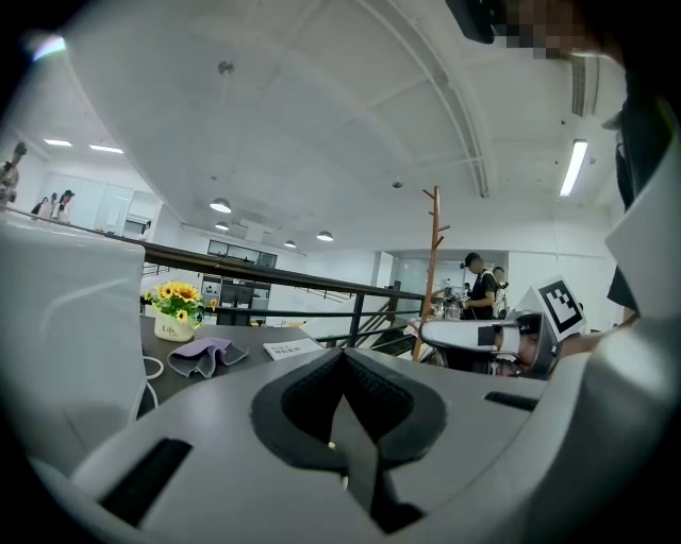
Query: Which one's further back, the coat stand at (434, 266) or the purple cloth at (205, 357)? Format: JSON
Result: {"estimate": "coat stand"}
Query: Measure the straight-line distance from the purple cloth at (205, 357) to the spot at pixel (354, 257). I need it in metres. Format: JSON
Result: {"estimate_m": 5.08}
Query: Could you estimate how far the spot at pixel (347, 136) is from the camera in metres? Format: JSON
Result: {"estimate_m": 2.34}
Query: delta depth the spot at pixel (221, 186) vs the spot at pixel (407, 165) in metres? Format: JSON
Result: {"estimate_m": 0.76}
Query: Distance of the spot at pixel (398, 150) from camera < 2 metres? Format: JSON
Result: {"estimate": false}
